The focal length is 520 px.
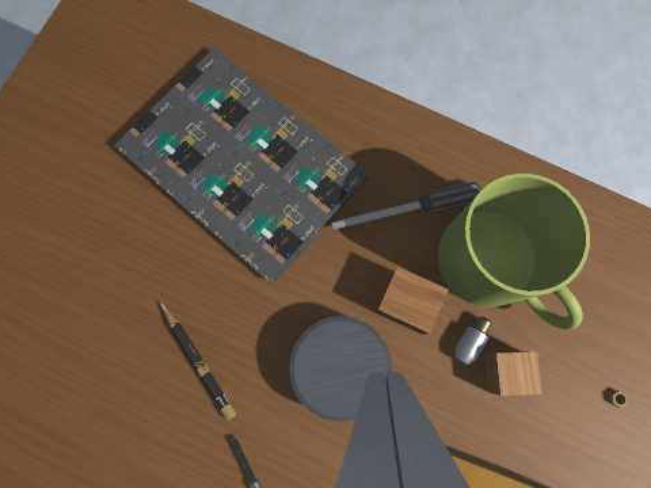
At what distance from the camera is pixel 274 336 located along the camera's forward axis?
464 millimetres

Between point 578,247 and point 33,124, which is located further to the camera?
point 33,124

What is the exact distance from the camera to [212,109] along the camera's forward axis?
49.5 cm

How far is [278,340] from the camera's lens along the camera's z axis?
1.520 feet

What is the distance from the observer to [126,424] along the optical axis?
452 mm

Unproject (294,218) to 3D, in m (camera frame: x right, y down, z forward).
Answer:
(-0.028, -0.023, 0.472)

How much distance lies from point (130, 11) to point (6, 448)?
1.394ft

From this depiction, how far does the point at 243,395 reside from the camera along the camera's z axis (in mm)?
455

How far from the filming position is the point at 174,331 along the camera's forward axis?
45.8 cm

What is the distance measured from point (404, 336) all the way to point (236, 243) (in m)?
0.173

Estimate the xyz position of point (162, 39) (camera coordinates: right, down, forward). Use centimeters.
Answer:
(-16.4, -20.5, 52.6)

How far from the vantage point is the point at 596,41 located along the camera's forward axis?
1262 mm

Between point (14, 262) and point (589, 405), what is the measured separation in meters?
0.532

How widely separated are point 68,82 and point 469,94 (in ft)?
3.155

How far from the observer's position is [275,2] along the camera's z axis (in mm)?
1299

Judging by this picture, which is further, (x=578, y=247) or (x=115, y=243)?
(x=115, y=243)
